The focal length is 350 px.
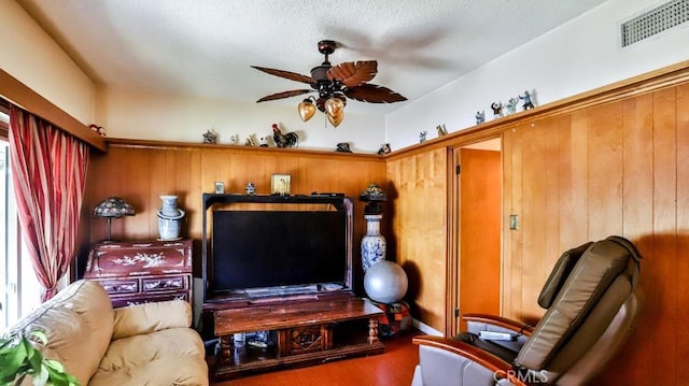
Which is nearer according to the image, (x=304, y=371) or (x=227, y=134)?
(x=304, y=371)

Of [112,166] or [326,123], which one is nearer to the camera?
[112,166]

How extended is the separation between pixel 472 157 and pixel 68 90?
144 inches

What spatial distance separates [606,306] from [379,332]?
2389mm

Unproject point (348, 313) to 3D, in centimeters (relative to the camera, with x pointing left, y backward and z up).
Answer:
(-3, -324, -111)

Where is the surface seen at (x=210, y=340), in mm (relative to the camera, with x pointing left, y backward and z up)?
(1347, -3539, -1483)

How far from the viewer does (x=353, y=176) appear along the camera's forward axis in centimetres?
449

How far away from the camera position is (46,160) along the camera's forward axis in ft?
7.84

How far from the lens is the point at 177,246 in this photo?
342 centimetres

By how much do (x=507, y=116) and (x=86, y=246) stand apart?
158 inches

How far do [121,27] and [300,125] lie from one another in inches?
85.8

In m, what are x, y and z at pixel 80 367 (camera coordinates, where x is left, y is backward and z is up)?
(1.28, -1.70, -0.84)

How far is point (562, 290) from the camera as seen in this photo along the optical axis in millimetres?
1646

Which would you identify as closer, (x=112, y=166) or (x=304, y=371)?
(x=304, y=371)

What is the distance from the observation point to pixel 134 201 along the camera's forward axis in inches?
144

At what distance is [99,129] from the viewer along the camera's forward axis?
11.4 feet

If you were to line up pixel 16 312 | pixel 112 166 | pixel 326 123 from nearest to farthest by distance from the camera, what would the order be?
pixel 16 312 < pixel 112 166 < pixel 326 123

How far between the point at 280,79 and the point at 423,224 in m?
2.13

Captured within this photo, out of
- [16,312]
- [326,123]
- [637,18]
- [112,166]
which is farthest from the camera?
[326,123]

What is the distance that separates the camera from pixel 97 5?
6.97ft

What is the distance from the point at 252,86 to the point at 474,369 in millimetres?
3124

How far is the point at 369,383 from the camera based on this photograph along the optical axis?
2.74m

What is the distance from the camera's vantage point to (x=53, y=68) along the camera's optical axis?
2559 millimetres
